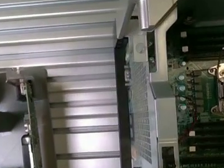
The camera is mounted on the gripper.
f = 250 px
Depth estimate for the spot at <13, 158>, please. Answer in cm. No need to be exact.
I'd estimate 34 centimeters.
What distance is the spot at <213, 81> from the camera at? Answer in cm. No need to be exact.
37 centimeters, roughly.
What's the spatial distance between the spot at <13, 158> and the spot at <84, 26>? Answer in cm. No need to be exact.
About 23 centimeters, straight-line.
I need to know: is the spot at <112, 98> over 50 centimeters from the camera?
nope
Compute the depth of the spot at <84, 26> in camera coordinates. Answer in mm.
393 millimeters, roughly.
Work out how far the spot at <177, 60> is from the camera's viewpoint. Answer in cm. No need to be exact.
I'd estimate 37 centimeters.
